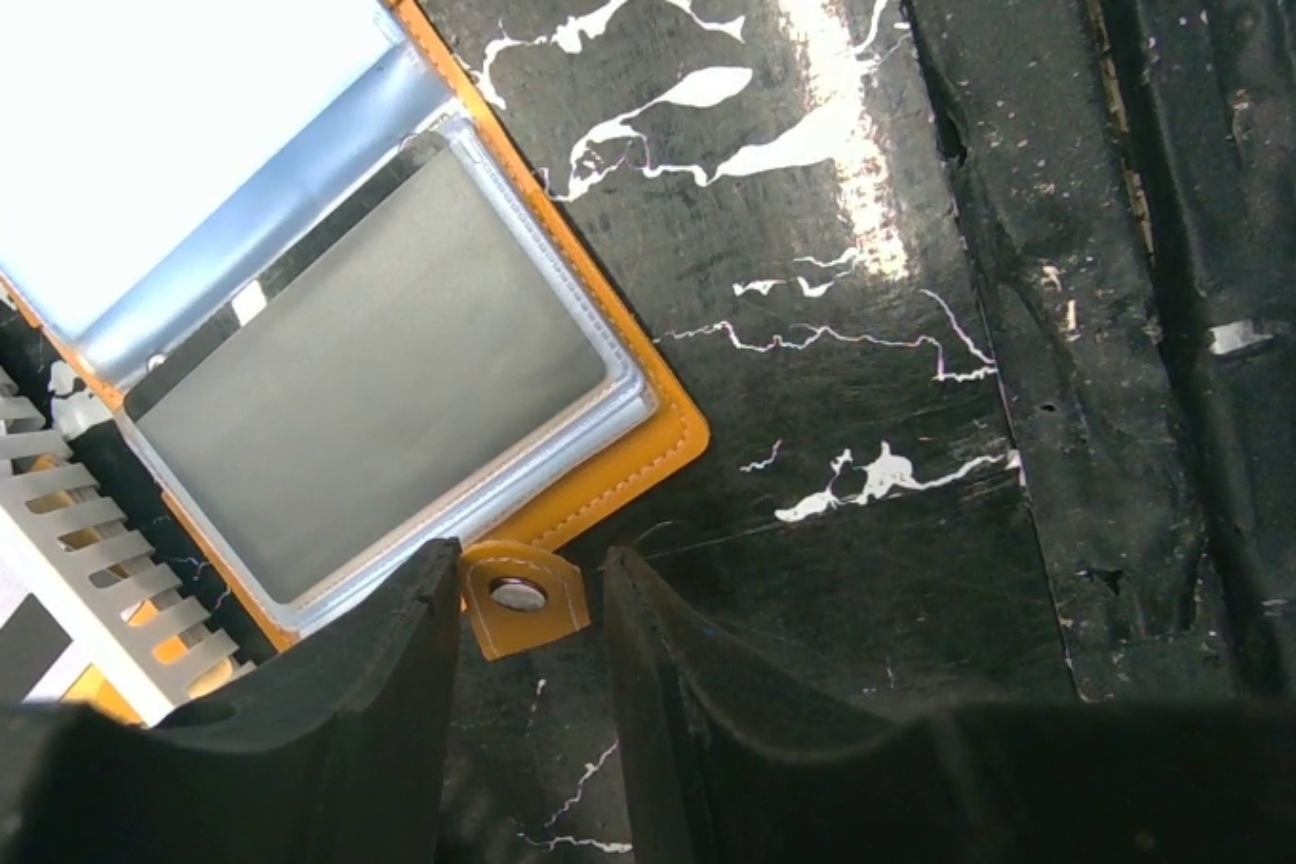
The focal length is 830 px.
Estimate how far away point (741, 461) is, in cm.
16.0
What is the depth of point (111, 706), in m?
0.18
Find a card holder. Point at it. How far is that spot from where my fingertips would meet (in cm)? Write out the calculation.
Where the fingertips would meet: pixel (527, 562), depth ≈ 14.9 cm
Card holder: pixel (362, 353), depth ≈ 15.6 cm
Ahead = object depth − fingertip depth = 15.6 − 14.9 = 0.7 cm
Right of the fingertips ≈ -3.1 cm
Down from the fingertips ≈ -3.9 cm
Straight-line distance = √(ahead² + right² + down²) = √(0.7² + (-3.1)² + (-3.9)²) = 5.0 cm
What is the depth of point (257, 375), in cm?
16.2
